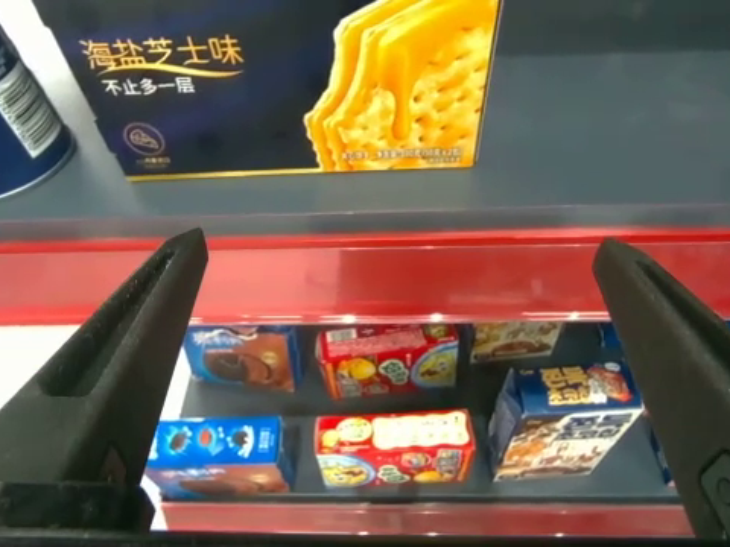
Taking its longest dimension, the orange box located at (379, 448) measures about 14.4 centimetres.
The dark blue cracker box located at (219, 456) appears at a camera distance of 45.4 centimetres.
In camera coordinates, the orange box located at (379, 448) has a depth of 45.7 centimetres.
